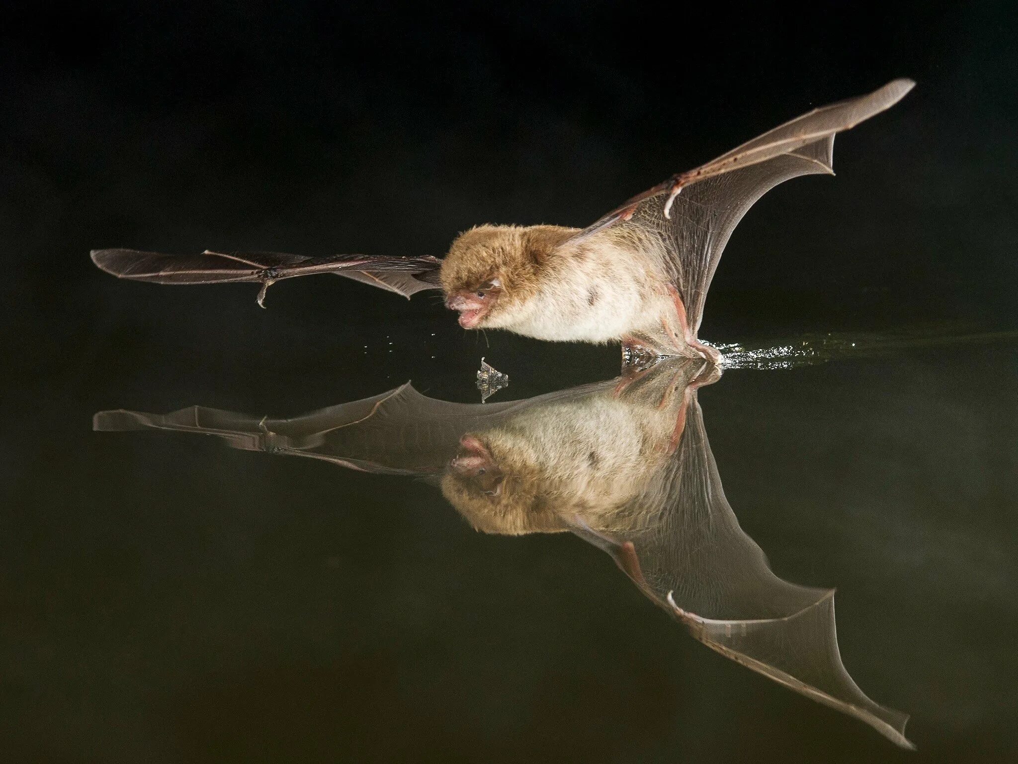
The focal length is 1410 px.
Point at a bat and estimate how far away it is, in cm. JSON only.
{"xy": [568, 263], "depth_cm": 35.6}
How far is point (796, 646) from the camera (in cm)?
22.7
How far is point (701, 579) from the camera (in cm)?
24.8
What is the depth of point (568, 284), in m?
0.355
